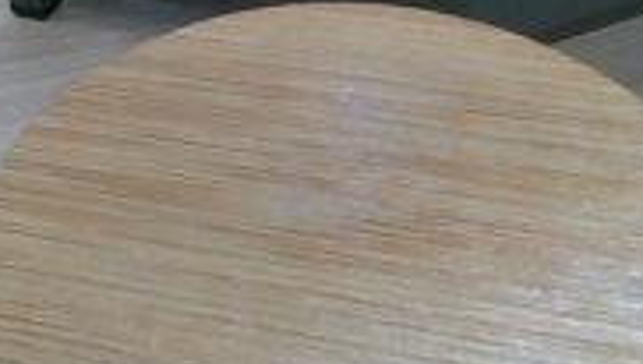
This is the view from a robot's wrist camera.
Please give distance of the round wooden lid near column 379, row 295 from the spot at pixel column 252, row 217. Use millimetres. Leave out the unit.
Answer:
14
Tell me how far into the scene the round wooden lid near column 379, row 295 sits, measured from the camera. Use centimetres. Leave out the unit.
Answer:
6.9
